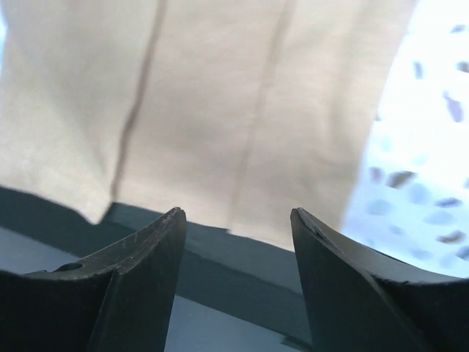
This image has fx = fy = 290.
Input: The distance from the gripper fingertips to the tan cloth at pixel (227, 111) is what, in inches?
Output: Close to 3.5 inches.
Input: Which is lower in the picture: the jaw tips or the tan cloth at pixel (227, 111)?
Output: In the picture, the jaw tips appear lower than the tan cloth at pixel (227, 111).
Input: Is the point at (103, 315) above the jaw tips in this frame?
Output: No.
